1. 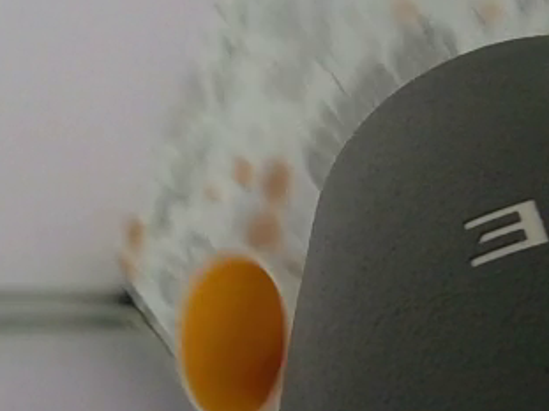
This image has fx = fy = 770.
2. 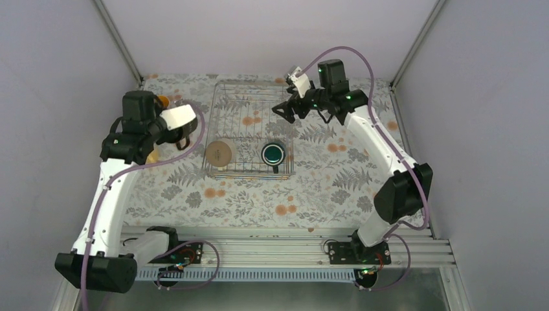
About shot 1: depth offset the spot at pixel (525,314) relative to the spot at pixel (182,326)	-12.9in.
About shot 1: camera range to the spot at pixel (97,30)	21.6in.
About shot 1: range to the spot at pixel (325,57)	19.8in.
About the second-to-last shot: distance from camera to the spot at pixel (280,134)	20.8in.
